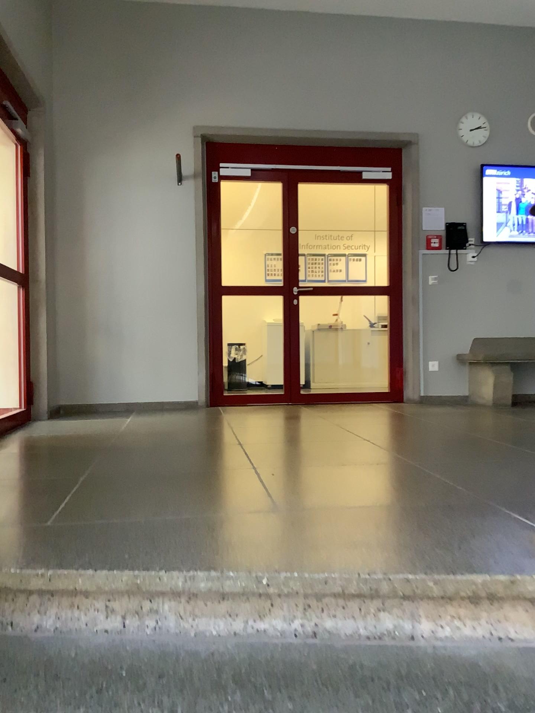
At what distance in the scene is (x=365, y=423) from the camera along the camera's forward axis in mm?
3990

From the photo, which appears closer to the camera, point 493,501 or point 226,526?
point 226,526

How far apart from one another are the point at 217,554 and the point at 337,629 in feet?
1.14

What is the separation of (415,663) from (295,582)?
316 mm

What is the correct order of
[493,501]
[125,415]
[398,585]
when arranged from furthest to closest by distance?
[125,415] > [493,501] > [398,585]

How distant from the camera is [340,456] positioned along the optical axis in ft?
9.16

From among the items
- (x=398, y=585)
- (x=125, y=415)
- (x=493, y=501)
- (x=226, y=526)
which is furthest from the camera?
(x=125, y=415)

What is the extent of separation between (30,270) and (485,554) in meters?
4.07

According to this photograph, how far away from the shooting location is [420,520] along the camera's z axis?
1.77 meters

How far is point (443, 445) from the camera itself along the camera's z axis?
3.06 metres

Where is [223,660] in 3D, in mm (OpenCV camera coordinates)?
(-97, 696, 1330)

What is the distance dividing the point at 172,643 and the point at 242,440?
1.88 metres

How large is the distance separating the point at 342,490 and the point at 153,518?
0.70m

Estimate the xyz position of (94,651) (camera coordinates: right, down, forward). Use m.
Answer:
(-0.39, 0.69, 1.36)

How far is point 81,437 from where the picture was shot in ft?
11.5

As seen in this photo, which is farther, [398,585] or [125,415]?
[125,415]

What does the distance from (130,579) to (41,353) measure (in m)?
3.63

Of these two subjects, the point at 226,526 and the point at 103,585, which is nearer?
the point at 103,585

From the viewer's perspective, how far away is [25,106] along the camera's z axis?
4.43 metres

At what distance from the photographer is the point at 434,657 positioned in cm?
133

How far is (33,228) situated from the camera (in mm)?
4691

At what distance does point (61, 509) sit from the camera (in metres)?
1.92

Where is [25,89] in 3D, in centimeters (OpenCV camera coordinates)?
(-179, -193, 442)
